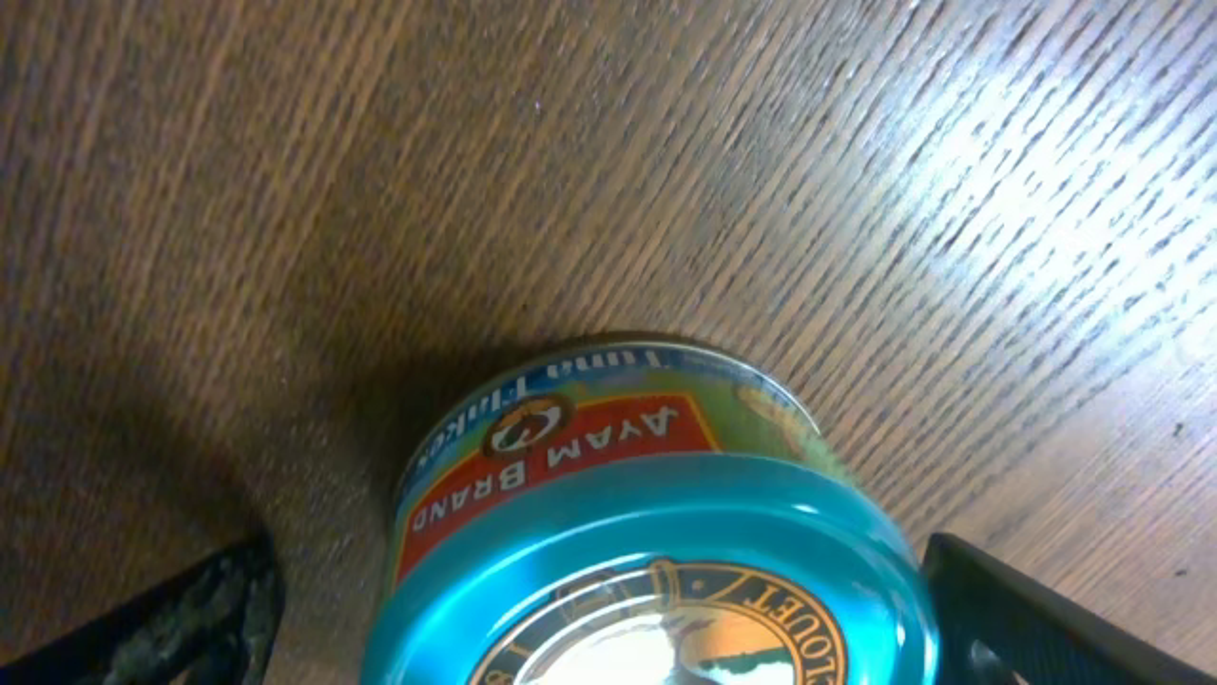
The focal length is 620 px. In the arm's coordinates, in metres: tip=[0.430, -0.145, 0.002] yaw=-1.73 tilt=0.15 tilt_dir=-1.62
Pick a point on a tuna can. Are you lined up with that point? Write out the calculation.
Tuna can: pixel (643, 543)
Going straight down, the gripper lands at: (593, 524)
Gap right in the image ≈ 0.001 m
Gap up in the image ≈ 0.025 m (as if seen from straight overhead; perspective puts the point's pixel below the landing spot)
Image right, in the arm's axes = (cos(yaw), sin(yaw)) = (cos(-1.73), sin(-1.73)) = (-0.159, -0.987)
Image up, in the arm's axes = (-sin(yaw), cos(yaw)) = (0.987, -0.159)
Move = gap right · image right + gap up · image up = 0.001 · (-0.159, -0.987) + 0.025 · (0.987, -0.159) = (0.025, -0.005) m
New position = tip + move = (0.430, -0.145) + (0.025, -0.005) = (0.455, -0.150) m
Distance to move = √(0.025² + (-0.005)²) = 0.025 m
Lined up (within 0.02 m)? 0.025 ≥ 0.02, so no
